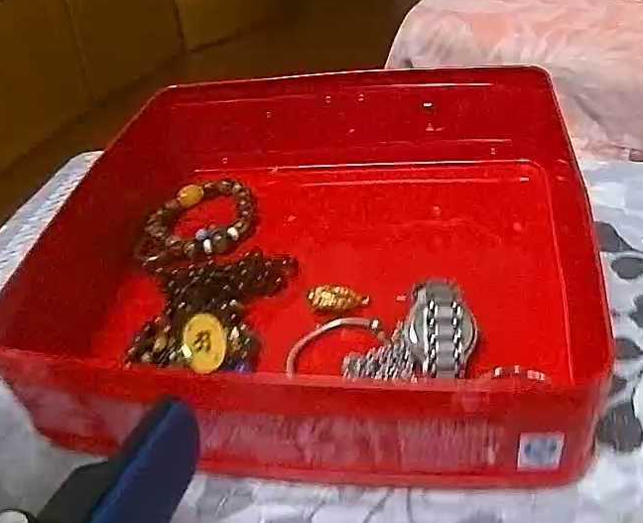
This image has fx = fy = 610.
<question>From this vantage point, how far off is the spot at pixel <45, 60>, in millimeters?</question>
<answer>1467 mm</answer>
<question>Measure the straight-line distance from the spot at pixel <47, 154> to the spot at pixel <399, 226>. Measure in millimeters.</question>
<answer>1473 mm</answer>
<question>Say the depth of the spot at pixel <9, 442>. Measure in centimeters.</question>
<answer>26.7 cm</answer>
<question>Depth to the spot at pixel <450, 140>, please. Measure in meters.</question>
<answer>0.366 m</answer>
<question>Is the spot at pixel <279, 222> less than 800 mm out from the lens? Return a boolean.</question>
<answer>True</answer>
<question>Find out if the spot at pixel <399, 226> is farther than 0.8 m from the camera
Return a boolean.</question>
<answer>False</answer>
